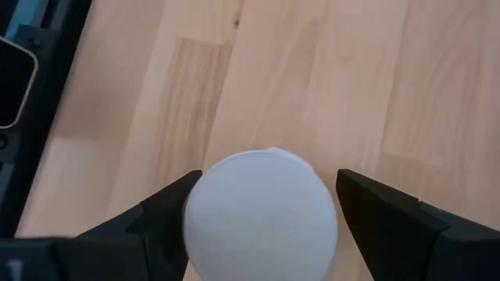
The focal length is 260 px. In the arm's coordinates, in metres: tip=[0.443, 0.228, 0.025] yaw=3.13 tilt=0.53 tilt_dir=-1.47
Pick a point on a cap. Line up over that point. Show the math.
Cap: at (259, 211)
Spot straight below the gripper: (274, 183)
Gap right in the picture ≈ -0.005 m
Gap up in the picture ≈ -0.008 m
Picture right, in the arm's axes = (cos(yaw), sin(yaw)) = (cos(3.13), sin(3.13)) = (-1.000, 0.012)
Picture up, in the arm's axes = (-sin(yaw), cos(yaw)) = (-0.012, -1.000)
Move = gap right × picture right + gap up × picture up = -0.005 × (-1.000, 0.012) + (-0.008) × (-0.012, -1.000) = (0.005, 0.008) m
Goal = tip + move = (0.443, 0.228) + (0.005, 0.008) = (0.448, 0.236) m
Length of the move = √(0.005² + 0.008²) = 0.009 m
Lined up already (within 0.02 m)? 0.009 < 0.02, so yes
